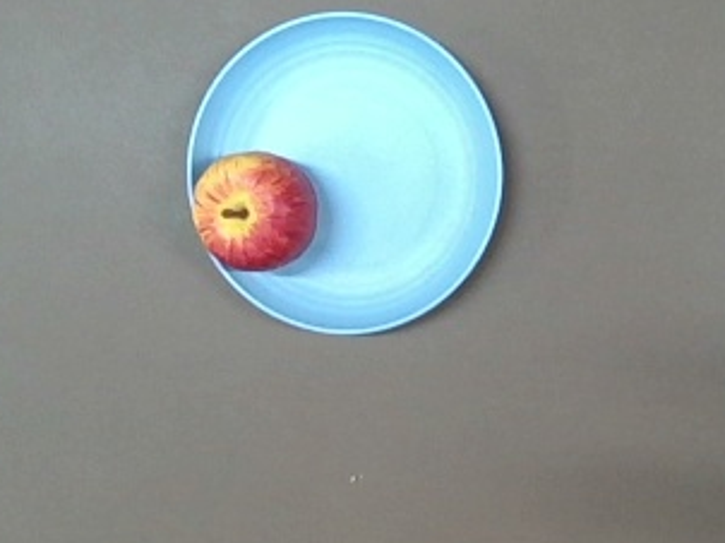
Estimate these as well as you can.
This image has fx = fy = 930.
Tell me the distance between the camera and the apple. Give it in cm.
Around 55.2 cm

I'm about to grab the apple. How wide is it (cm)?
Around 7.3 cm

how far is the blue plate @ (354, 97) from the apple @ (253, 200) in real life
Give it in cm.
Around 9.7 cm

